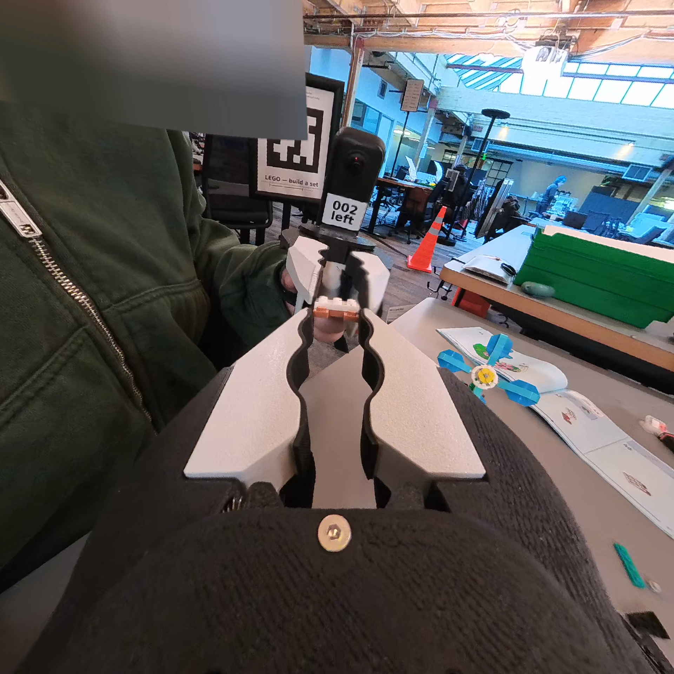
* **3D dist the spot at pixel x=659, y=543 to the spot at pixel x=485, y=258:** 68 cm
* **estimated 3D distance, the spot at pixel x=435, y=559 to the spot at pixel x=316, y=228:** 25 cm
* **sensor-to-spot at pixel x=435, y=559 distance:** 5 cm
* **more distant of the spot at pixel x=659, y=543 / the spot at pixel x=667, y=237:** the spot at pixel x=667, y=237
